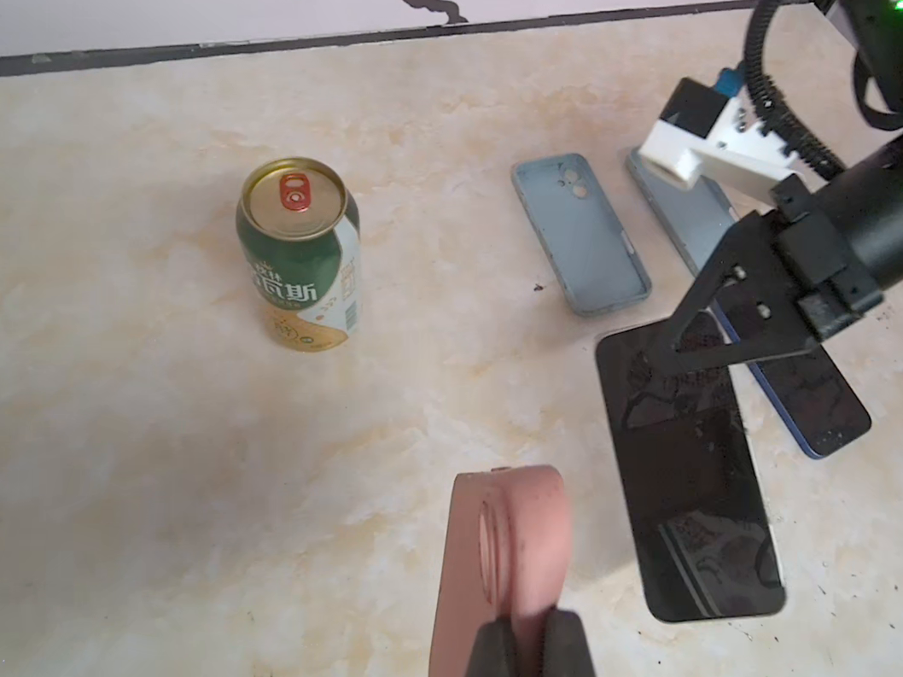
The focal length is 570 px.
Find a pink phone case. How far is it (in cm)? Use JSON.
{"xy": [507, 550], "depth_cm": 9.7}
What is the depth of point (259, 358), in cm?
38.2
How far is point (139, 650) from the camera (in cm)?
29.6
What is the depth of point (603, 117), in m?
0.573
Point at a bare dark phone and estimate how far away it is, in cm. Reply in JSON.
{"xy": [820, 407], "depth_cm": 45.2}
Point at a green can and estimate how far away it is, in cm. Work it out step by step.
Position in the image: (297, 208)
Opposite edges: (277, 160), (338, 344)
Apparent span = √((338 - 277)² + (344 - 160)²) = 194 px
Real span ≈ 11.4 cm
Distance from the camera = focal length · real span / apparent span = 570 · 11.4 / 194 = 33.5 cm
